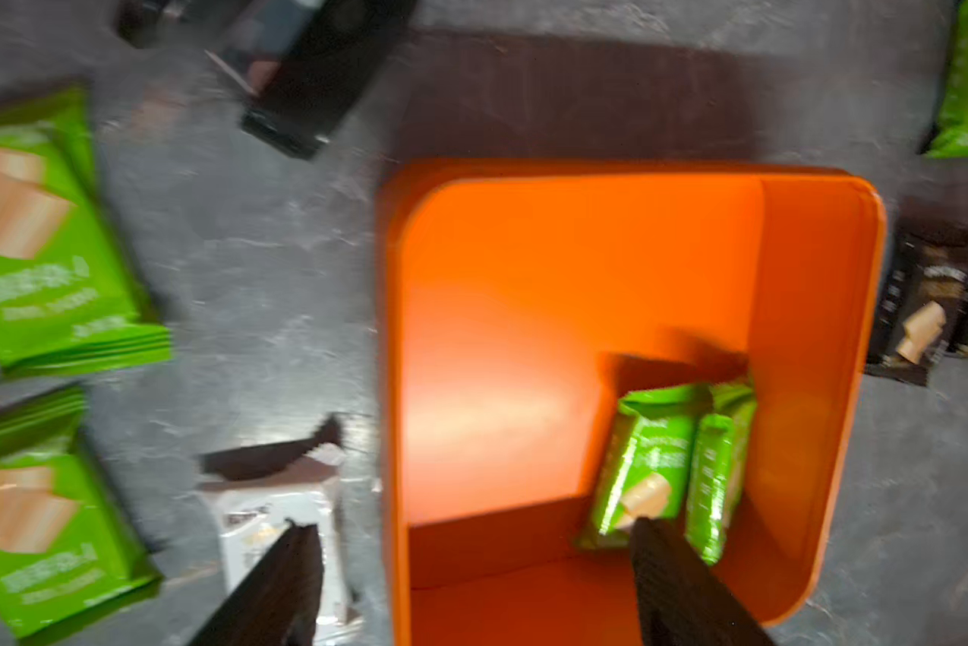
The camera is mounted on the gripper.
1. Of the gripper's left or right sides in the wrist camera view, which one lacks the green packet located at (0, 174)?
Right
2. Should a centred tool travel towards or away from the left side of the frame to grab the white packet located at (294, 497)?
Towards
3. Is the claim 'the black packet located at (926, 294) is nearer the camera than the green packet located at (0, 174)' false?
Yes
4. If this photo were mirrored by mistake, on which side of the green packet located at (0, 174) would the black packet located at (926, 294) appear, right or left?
Left
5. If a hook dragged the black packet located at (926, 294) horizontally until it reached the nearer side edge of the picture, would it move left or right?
Right
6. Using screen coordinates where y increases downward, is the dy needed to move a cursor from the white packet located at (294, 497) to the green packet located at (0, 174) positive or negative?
Negative
